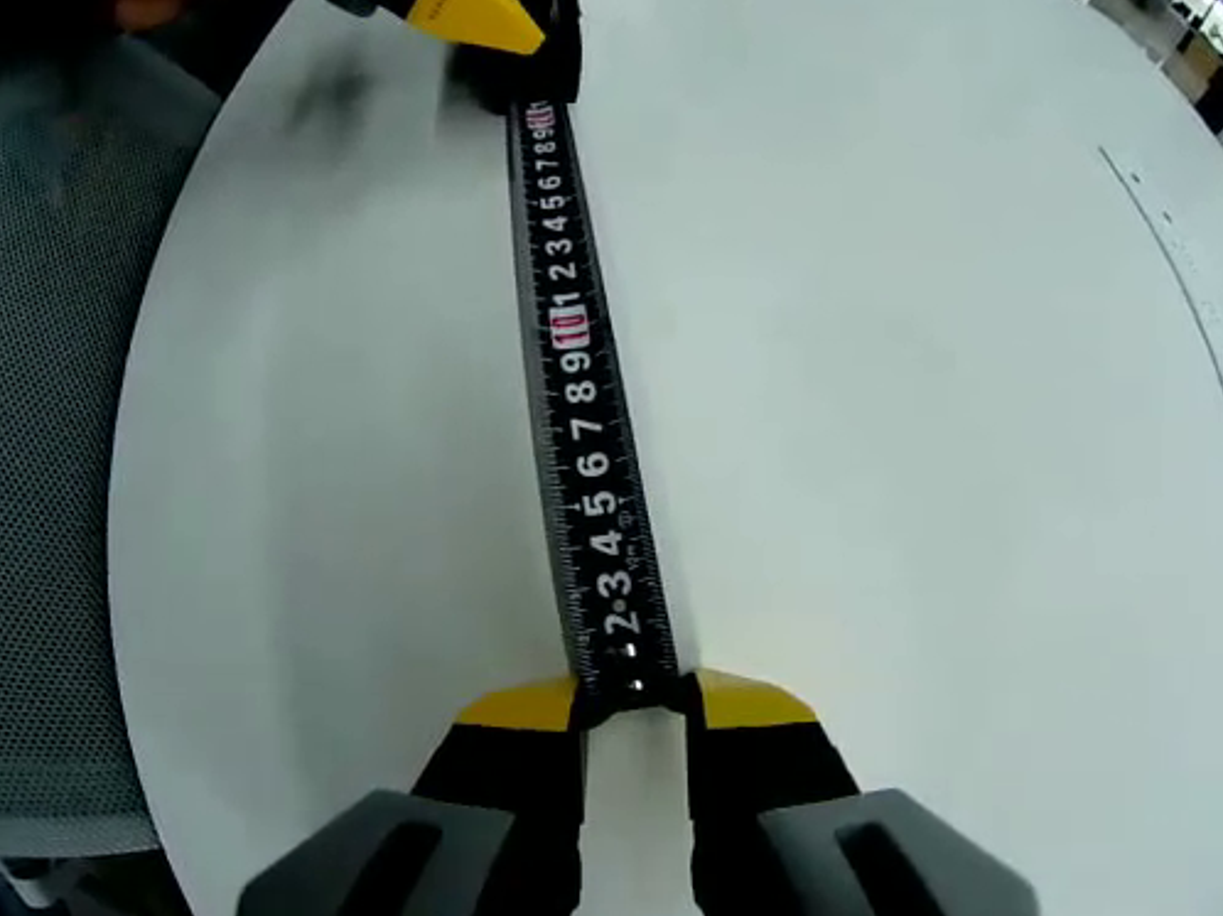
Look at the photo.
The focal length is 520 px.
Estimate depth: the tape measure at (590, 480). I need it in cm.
13.2
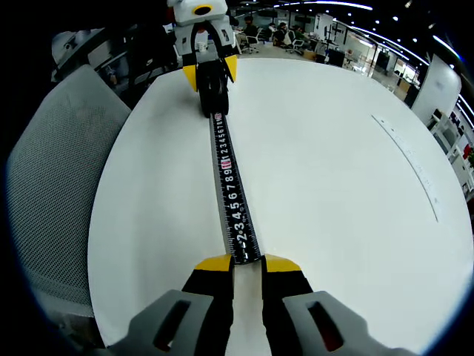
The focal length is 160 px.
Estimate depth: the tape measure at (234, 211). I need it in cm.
13.9
